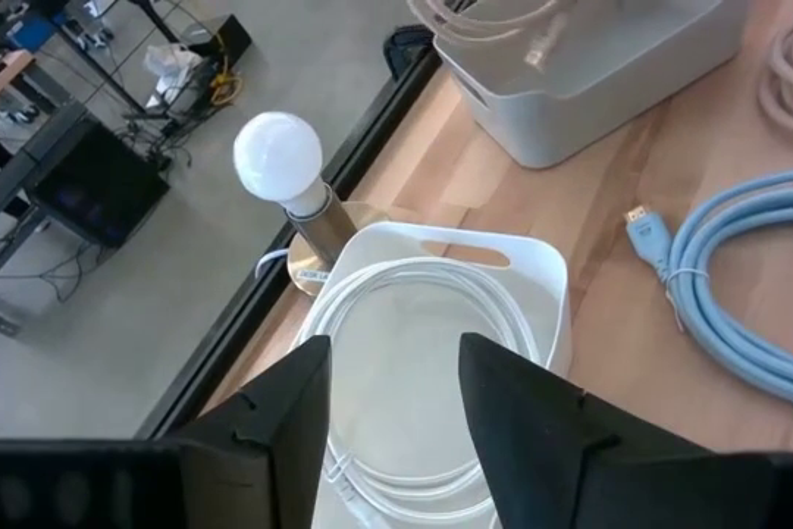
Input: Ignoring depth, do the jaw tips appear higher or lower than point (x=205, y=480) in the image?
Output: higher
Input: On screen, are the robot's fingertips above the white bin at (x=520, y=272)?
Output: no
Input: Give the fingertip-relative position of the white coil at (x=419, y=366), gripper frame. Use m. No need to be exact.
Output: 0.04 m right; 0.12 m down; 0.19 m forward
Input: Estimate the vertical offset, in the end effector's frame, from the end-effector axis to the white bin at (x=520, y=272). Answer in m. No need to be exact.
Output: 0.04 m down
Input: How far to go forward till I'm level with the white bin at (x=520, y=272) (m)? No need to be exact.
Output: 0.15 m
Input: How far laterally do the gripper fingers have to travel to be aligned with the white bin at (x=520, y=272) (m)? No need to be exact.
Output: 0.09 m right
